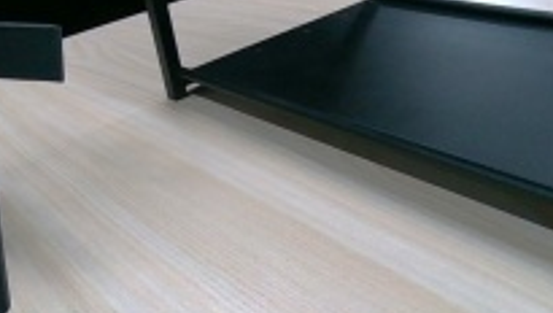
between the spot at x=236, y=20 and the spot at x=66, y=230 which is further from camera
The spot at x=236, y=20.
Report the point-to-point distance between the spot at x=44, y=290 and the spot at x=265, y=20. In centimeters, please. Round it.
35 cm.
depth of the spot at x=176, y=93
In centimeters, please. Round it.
39 cm.
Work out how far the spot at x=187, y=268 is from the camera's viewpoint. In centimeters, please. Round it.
23 cm.
